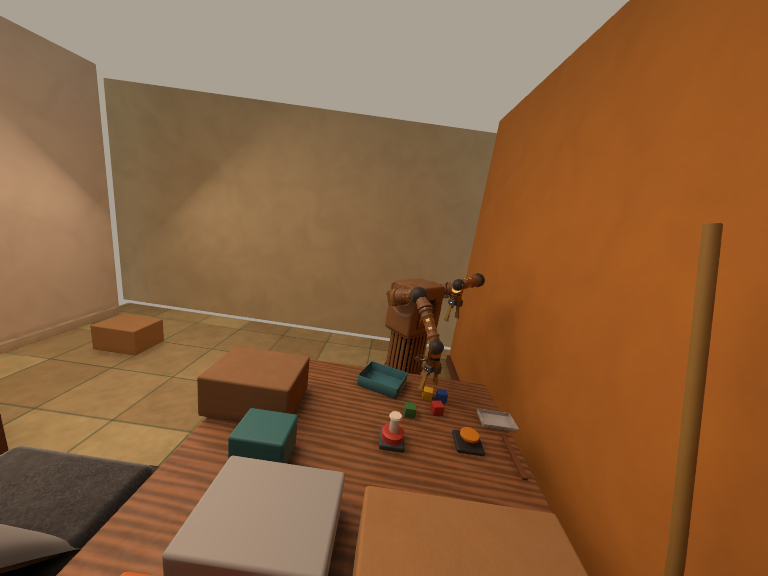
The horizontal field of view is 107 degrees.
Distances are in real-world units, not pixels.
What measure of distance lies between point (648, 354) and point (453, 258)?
2.747 m

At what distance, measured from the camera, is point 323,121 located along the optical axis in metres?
3.308

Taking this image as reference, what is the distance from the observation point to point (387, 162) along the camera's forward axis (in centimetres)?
338.5

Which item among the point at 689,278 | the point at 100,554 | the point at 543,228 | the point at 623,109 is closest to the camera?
the point at 100,554

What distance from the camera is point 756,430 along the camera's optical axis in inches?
25.84

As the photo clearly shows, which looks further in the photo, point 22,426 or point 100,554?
point 22,426

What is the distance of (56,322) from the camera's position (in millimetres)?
2903

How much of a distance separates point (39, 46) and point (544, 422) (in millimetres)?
4807

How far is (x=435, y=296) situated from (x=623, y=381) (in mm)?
1100

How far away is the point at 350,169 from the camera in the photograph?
3.422 meters

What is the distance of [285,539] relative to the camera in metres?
0.642

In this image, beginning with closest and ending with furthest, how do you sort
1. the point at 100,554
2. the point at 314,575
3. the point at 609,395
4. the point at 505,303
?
the point at 314,575
the point at 100,554
the point at 609,395
the point at 505,303

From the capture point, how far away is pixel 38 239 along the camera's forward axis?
8.718ft

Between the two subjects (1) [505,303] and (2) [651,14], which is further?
(1) [505,303]

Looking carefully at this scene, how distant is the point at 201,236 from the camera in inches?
145.51

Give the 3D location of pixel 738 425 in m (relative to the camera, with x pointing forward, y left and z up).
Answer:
(0.689, -0.856, -0.332)

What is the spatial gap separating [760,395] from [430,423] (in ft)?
3.209

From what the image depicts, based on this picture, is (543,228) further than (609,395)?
Yes

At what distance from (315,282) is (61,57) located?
3.132m

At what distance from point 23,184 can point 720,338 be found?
14.831 ft

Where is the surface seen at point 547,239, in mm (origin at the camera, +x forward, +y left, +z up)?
(1664, -954, 283)

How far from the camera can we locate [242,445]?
0.906 metres

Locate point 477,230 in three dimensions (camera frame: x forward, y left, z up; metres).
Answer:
(3.095, -1.014, 0.624)
